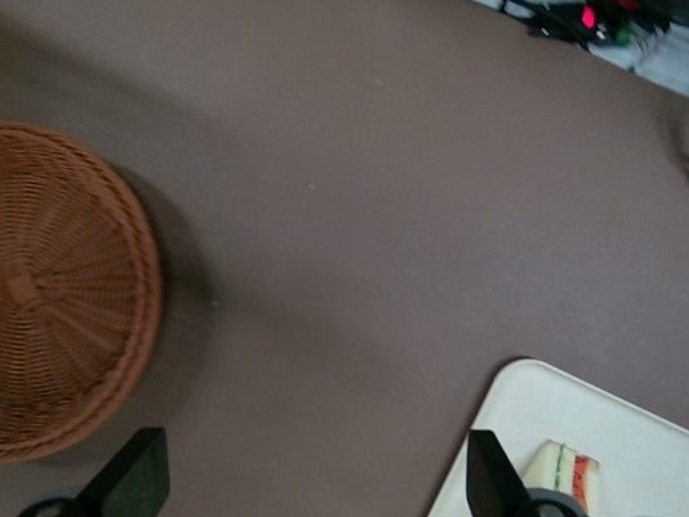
From the viewpoint of this shot, is the surface at <196, 28> under 800 mm away? (yes/no) Answer: Yes
how far away is the surface at <559, 17> from the camera in this shot
Give it in mm. Number only. Answer: 454
Say the depth of the surface at <290, 324>. Give it in mm. Number only. Answer: 474
Please tell me the depth of the surface at <151, 390> as seen from the camera. Give it in mm. Number only. Answer: 483
distance camera the surface at <358, 214>
Give it in mm. Number only. Answer: 471
Find the distance between the surface at <551, 277> and the surface at <512, 268>. Give it in mm. Number only. Answer: 36
